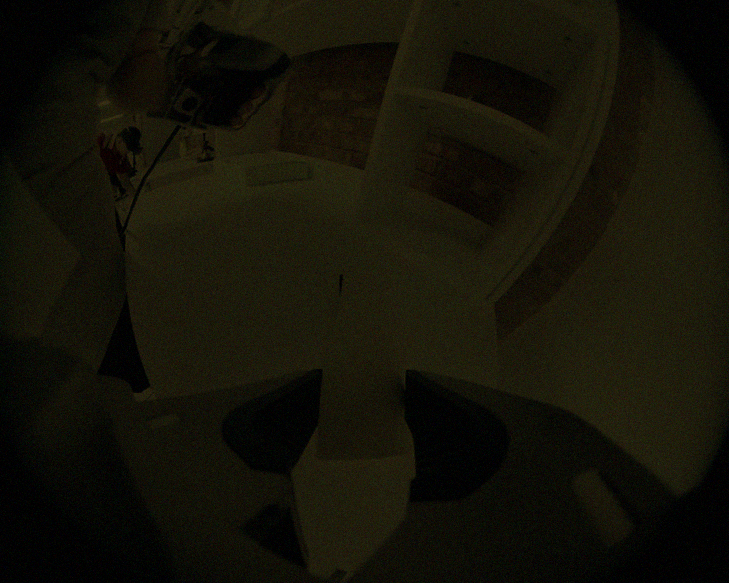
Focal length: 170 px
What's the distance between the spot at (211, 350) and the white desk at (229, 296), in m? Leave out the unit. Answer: 0.062
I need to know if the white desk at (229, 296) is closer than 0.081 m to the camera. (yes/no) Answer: no
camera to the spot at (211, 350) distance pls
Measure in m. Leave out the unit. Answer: 0.116
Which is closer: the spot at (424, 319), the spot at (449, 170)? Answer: spot at (424, 319)
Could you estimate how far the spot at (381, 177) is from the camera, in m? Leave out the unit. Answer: 0.296
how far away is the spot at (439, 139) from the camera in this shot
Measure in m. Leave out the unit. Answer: 0.387
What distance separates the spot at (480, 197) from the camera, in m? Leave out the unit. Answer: 0.418
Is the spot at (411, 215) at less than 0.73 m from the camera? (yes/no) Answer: yes
